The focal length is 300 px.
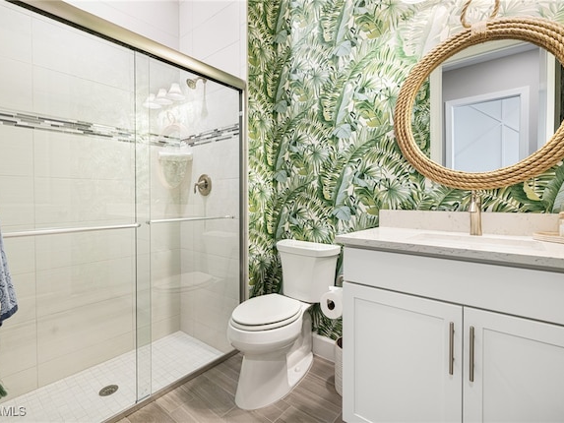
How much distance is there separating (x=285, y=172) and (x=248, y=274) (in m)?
0.77

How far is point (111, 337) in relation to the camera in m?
1.62

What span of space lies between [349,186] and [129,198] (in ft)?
4.09

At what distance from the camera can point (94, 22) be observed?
1.30m

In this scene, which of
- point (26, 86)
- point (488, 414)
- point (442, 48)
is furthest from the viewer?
point (442, 48)

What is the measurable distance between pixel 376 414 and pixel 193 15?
277 cm

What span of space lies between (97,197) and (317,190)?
126cm

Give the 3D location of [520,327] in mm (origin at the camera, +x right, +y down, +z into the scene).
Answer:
(716, 349, 919)

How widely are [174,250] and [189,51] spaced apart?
1.60 metres

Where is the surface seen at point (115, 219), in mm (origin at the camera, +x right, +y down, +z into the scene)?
(-858, 43, 1494)

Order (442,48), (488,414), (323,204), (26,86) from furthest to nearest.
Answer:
1. (323,204)
2. (442,48)
3. (26,86)
4. (488,414)

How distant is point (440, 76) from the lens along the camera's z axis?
4.99 feet

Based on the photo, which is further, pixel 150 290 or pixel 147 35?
pixel 147 35

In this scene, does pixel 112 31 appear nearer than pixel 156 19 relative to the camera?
Yes

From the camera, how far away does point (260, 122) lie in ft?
6.87

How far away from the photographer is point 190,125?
1.77m

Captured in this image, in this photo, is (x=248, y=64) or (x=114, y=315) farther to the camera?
(x=248, y=64)

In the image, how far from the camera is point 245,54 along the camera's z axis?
1.98 meters

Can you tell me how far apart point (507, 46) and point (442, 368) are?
4.58ft

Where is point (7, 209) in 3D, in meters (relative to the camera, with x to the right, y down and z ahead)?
(-1.16, -0.01, 1.21)

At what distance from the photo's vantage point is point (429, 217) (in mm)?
1544

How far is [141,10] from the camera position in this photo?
213cm

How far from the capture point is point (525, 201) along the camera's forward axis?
133cm
